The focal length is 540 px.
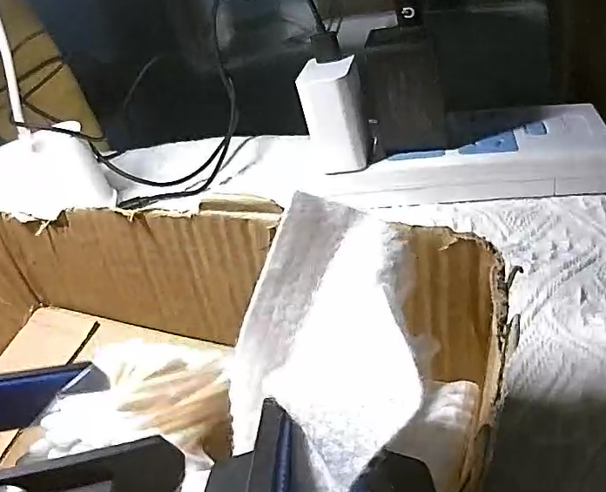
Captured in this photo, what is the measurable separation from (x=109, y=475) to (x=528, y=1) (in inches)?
15.08

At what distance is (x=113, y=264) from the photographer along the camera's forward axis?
0.787 ft

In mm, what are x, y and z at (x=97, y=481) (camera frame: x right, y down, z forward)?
(-50, 57, 114)

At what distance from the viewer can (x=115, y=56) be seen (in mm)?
423

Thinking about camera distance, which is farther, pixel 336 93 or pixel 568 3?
pixel 568 3

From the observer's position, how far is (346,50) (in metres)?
0.298

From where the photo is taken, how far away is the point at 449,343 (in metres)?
0.181

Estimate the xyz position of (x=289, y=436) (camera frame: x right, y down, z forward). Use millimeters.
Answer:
(-3, 39, 105)

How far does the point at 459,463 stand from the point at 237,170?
0.303 meters

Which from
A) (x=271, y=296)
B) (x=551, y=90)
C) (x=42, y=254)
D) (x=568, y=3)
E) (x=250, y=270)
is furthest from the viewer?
(x=551, y=90)

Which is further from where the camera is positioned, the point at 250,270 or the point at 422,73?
the point at 422,73

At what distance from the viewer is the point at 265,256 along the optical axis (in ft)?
0.650

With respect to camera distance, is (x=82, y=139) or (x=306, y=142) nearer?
(x=82, y=139)

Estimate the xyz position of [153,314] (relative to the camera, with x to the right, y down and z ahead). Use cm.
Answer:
(-7.1, 3.2, 24.7)

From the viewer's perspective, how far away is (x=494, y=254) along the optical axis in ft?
0.497

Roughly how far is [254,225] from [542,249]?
0.472 ft

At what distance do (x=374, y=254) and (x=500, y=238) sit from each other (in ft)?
0.454

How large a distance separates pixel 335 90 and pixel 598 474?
0.216 metres

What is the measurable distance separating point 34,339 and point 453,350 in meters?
0.221

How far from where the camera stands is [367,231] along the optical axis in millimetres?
151

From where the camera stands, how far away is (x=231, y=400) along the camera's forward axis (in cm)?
15.2

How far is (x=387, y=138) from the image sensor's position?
0.295 m

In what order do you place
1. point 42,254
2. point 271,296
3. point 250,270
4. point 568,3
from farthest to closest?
point 568,3
point 42,254
point 250,270
point 271,296
